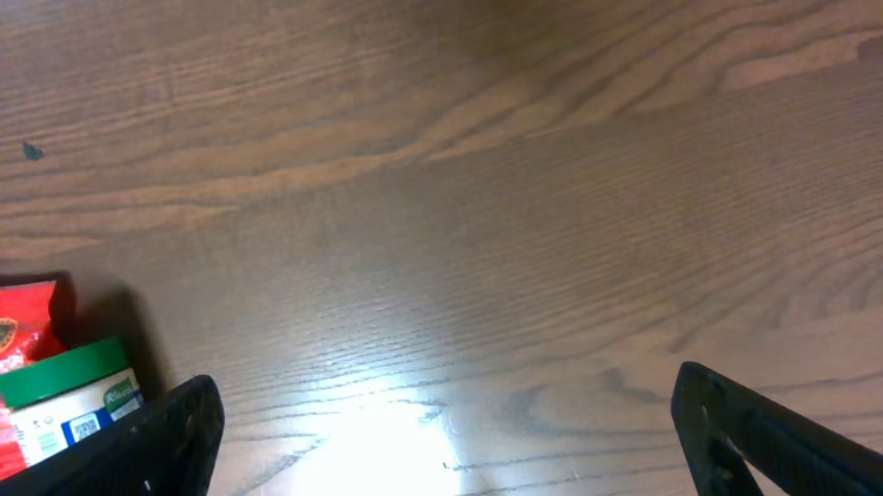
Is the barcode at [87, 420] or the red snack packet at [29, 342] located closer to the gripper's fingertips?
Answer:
barcode
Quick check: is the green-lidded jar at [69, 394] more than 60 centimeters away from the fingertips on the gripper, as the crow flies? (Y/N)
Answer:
N
